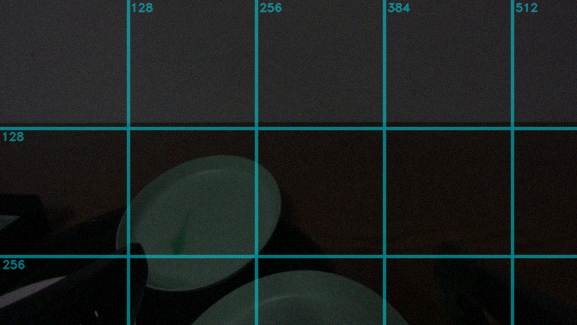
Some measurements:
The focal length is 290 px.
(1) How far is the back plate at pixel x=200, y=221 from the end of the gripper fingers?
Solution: ~10.3 inches
